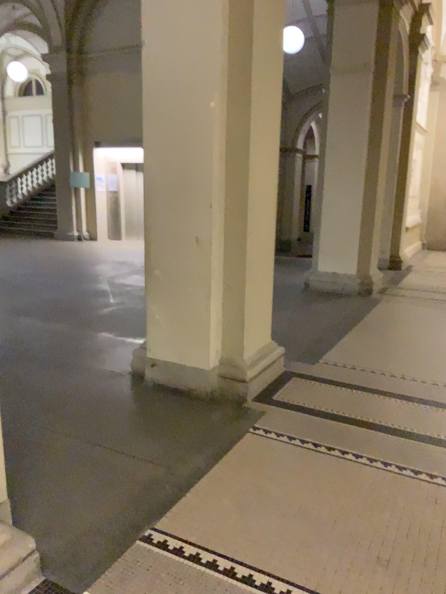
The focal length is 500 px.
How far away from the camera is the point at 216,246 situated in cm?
355

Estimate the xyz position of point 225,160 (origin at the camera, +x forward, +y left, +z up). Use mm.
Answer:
(3443, -10, 936)

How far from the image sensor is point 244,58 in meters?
3.34

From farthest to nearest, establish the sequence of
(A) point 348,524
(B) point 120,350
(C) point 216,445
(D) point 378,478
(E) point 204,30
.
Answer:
(B) point 120,350, (E) point 204,30, (C) point 216,445, (D) point 378,478, (A) point 348,524

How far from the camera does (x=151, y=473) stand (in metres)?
2.66

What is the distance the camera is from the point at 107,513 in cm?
233

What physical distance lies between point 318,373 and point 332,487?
5.30ft

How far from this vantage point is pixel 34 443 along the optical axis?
294cm

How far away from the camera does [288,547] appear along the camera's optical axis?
6.93 feet

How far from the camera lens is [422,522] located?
7.50 ft

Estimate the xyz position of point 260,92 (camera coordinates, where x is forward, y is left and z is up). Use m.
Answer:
(3.40, -0.25, 1.39)

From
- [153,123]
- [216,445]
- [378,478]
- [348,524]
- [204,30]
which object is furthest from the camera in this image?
[153,123]

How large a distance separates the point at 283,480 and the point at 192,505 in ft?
1.68

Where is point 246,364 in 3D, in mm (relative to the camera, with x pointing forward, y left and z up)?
(3779, -169, -525)

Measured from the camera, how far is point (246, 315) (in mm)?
3793

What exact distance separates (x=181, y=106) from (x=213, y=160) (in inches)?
15.9

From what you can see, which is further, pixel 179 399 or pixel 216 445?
pixel 179 399

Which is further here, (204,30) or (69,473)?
(204,30)

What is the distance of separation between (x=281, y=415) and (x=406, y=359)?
1.57 m

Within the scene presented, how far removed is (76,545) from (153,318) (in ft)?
6.27

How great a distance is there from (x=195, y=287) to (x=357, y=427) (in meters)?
1.44

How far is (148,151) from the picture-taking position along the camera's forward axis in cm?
347

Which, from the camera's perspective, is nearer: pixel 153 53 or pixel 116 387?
pixel 153 53
